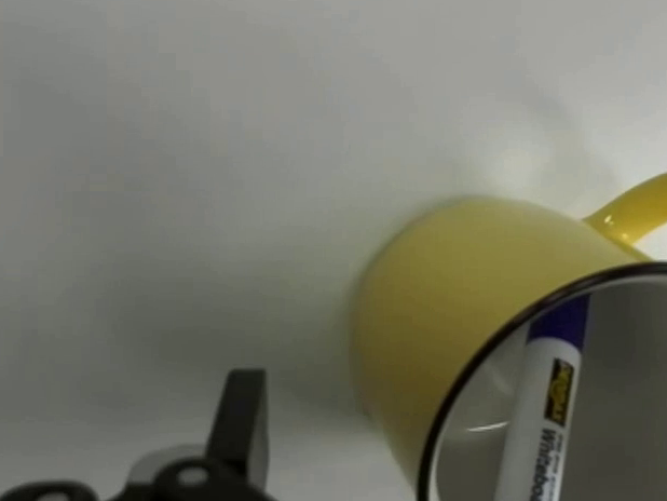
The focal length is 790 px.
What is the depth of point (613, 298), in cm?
23.8
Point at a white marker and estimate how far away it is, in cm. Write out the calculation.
Position in the image: (540, 423)
Opposite edges: (509, 428), (568, 438)
Size in pixels = sqrt((568 - 509)**2 + (438 - 428)**2) = 60 px
Physical size ~ 1.4 cm
Distance from the camera = focal length * physical size / size in pixels = 790 * 1.4 / 60 = 18.4 cm
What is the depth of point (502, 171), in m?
0.247
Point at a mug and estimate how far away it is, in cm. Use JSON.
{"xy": [487, 261], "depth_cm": 19.9}
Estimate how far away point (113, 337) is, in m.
0.235
